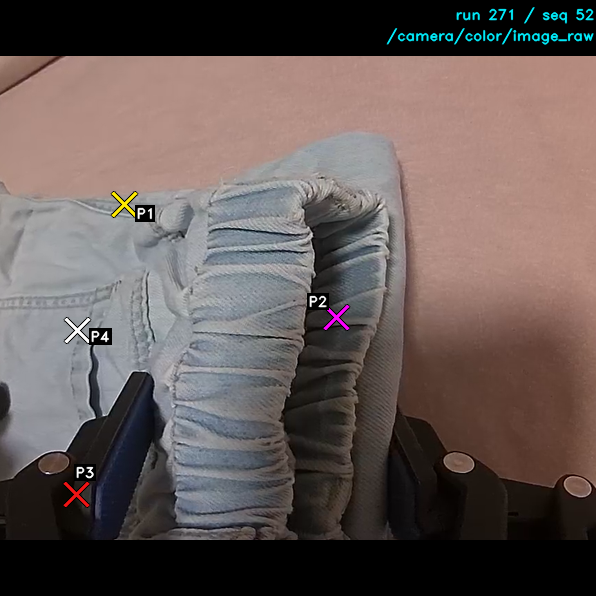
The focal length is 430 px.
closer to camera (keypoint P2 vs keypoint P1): Keypoint P2
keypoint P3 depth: 0.067 m
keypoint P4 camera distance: 0.153 m
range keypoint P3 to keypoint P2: 0.073 m
